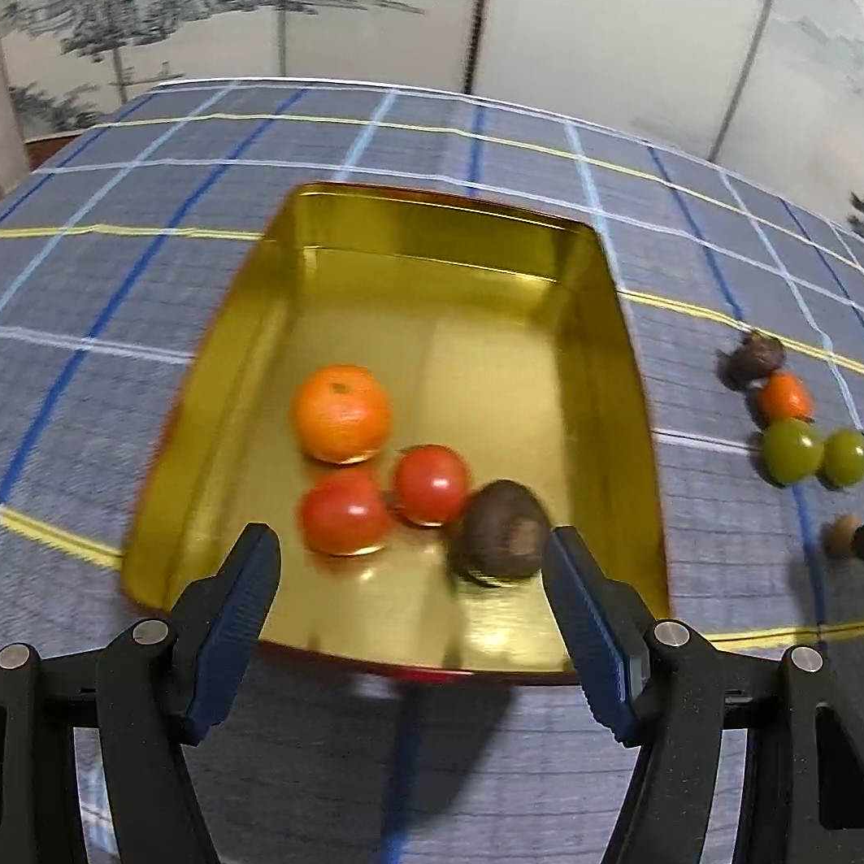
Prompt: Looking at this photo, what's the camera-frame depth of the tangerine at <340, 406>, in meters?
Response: 0.192 m or so.

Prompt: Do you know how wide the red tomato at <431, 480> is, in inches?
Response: Approximately 1.1 in.

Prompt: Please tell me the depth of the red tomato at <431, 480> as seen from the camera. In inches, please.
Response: 7.2 in from the camera.

